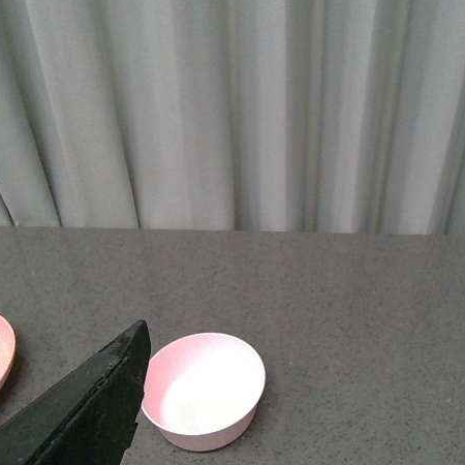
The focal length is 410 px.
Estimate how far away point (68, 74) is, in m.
0.583
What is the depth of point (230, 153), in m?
0.680
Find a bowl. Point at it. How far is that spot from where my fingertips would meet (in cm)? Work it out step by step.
Where the fingertips would meet: pixel (308, 331), depth ≈ 10.0 cm
Bowl: pixel (204, 390), depth ≈ 43.7 cm
Forward = object depth - fingertip depth = 43.7 - 10.0 = 33.7 cm
Right of the fingertips ≈ -8.5 cm
Down from the fingertips ≈ 13.9 cm
Total distance = √(forward² + right² + down²) = √(33.7² + (-8.5)² + 13.9²) = 37.4 cm
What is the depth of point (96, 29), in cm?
57.1
